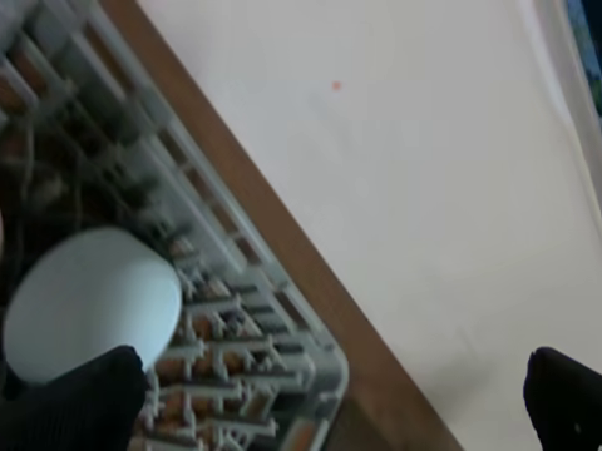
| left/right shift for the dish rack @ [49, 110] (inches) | left: 8.7 |
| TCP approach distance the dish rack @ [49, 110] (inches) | 9.9 |
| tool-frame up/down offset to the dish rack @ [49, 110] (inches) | up: 0.6 |
